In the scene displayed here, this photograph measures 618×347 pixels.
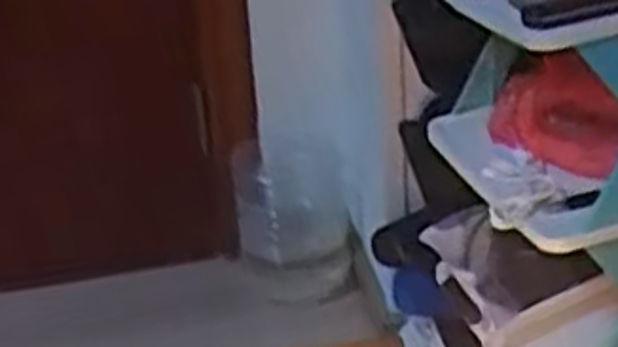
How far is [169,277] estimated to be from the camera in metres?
1.503

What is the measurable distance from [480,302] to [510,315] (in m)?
0.032

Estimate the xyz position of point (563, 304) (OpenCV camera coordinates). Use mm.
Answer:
(221, 114, 978)

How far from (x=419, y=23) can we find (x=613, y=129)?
10.91 inches

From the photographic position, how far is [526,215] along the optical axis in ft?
2.816

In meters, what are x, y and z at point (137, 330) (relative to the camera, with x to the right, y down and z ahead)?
(-0.212, 0.196, 1.456)

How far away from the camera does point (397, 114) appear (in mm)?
1267

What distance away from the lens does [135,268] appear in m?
1.517

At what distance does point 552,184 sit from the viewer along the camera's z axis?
878 millimetres

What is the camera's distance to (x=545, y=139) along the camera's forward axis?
0.916 metres

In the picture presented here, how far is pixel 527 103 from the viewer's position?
90.1 cm

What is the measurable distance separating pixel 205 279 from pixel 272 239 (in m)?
0.106

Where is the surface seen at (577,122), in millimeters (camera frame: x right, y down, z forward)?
(209, -40, 881)

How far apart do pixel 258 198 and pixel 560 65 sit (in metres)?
0.650

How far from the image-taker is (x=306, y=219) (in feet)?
4.849

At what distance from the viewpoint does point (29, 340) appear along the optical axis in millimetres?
1418
